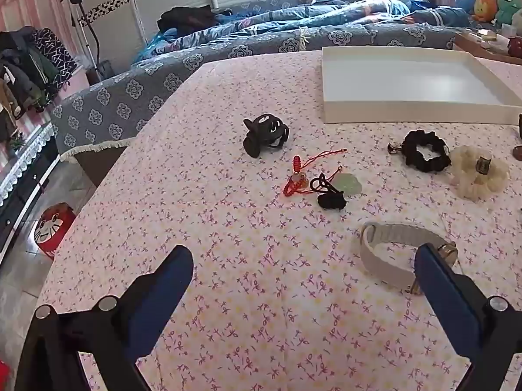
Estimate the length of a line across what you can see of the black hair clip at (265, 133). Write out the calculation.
Real span ≈ 5.8 cm
Edges: (243, 140), (288, 127)
Apparent span = √((288 − 243)² + (140 − 127)²) = 47 px
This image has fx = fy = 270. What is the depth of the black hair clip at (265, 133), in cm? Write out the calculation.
Distance from the camera = focal length × real span ÷ apparent span = 270 × 5.8 ÷ 47 = 33.3 cm
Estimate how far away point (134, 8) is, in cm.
218.2
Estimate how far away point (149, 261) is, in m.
0.223
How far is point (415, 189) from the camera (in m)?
0.258
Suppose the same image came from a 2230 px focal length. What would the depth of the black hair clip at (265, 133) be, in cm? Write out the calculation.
Distance from the camera = focal length × real span ÷ apparent span = 2230 × 5.8 ÷ 47 = 275.2 cm
